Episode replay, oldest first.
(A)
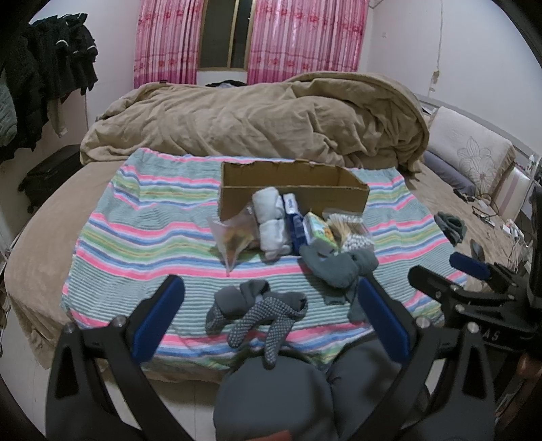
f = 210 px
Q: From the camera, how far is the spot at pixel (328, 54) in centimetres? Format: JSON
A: {"value_cm": 209.7}
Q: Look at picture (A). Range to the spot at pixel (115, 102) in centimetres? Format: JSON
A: {"value_cm": 50.6}
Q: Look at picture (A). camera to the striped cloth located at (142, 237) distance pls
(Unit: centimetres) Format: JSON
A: {"value_cm": 29.8}
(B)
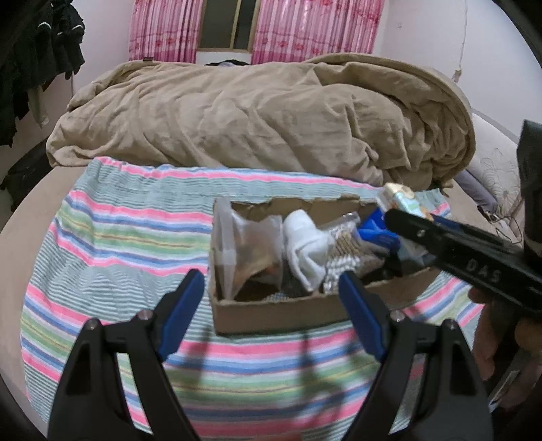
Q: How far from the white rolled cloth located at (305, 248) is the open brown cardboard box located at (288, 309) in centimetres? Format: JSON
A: {"value_cm": 5.1}
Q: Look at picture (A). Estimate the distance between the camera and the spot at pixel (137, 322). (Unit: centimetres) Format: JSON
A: {"value_cm": 6.6}
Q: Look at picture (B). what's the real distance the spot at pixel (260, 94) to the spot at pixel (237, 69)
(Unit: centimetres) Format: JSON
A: {"value_cm": 25.4}
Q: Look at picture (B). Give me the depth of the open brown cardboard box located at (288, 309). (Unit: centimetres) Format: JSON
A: {"value_cm": 13.6}
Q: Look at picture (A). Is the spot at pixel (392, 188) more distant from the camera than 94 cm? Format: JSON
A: {"value": false}
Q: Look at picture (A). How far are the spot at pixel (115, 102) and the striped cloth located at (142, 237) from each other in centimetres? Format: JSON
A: {"value_cm": 60.6}
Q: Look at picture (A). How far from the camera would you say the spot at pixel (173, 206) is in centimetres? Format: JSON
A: {"value_cm": 36.1}
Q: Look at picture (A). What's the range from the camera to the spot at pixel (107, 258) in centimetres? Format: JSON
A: {"value_cm": 24.3}
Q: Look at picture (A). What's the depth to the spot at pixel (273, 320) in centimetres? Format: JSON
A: {"value_cm": 20.0}
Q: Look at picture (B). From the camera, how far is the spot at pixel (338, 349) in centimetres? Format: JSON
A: {"value_cm": 16.6}
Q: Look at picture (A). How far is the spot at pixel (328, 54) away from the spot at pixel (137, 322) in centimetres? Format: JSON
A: {"value_cm": 318.1}
